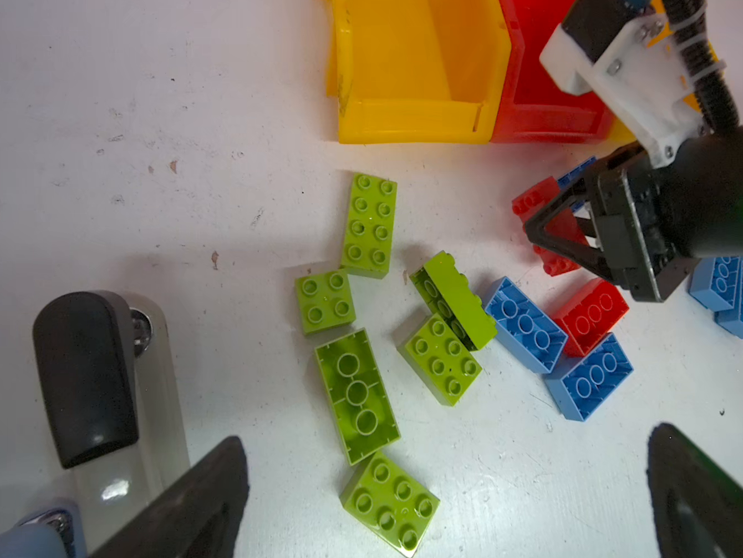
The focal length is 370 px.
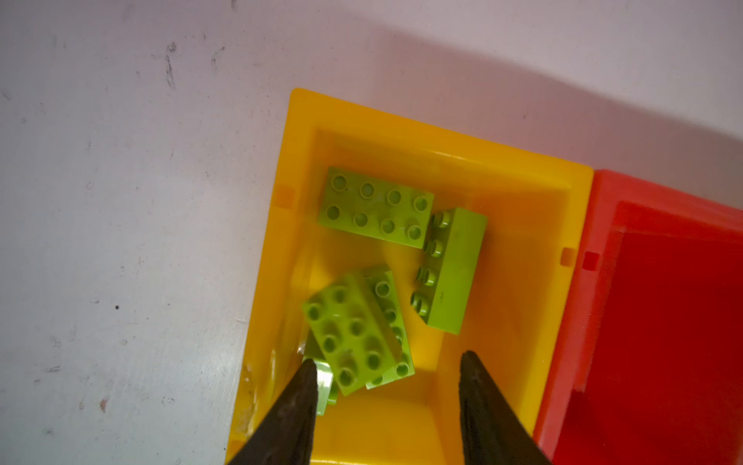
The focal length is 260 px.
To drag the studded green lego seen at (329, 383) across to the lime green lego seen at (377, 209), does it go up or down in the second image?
Up
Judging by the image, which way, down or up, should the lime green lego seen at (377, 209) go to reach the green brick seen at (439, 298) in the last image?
Down
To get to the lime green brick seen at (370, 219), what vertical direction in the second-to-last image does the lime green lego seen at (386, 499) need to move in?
Up
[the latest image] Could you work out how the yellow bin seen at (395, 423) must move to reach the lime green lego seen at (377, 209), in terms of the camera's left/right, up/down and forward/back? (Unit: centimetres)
Left by 1.1 centimetres, then up by 12.4 centimetres, then back by 1.1 centimetres
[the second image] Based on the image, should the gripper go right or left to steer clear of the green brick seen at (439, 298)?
Left
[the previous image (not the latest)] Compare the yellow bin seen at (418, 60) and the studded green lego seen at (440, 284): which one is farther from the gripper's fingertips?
The yellow bin
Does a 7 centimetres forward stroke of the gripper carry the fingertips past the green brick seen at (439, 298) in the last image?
Yes
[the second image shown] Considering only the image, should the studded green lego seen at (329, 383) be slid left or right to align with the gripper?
Right
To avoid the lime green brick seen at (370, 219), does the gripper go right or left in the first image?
Right
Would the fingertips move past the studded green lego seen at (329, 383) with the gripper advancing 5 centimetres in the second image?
Yes
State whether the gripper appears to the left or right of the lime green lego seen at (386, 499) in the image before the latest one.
Right
